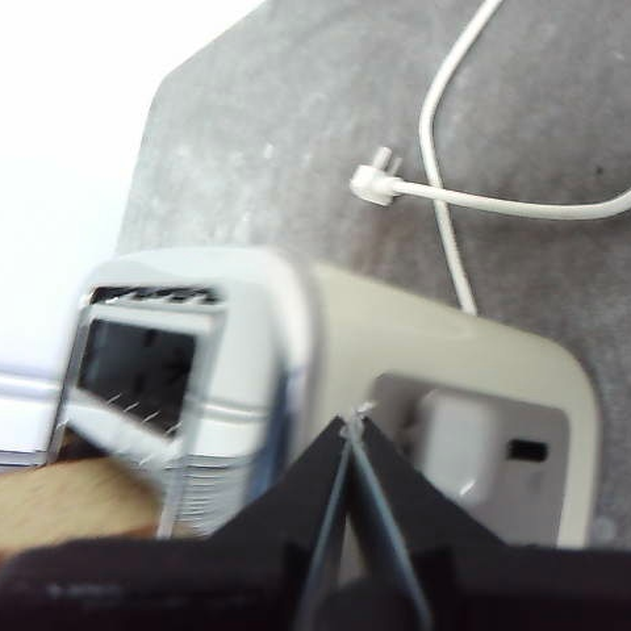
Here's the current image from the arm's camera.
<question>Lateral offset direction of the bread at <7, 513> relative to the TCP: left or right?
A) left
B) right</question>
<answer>A) left</answer>
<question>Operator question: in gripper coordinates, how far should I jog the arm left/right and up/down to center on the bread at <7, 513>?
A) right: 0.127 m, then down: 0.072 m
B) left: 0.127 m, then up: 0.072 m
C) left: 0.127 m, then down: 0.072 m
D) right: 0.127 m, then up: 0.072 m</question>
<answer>C) left: 0.127 m, then down: 0.072 m</answer>
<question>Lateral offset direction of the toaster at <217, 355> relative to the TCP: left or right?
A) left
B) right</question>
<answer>A) left</answer>
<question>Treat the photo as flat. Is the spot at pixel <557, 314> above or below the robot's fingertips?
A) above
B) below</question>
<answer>A) above</answer>
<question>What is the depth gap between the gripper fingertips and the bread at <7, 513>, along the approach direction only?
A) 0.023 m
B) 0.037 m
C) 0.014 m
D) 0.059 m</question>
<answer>D) 0.059 m</answer>
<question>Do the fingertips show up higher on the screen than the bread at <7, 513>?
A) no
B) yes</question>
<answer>B) yes</answer>
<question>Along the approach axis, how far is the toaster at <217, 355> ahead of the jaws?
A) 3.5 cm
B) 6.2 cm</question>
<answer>B) 6.2 cm</answer>
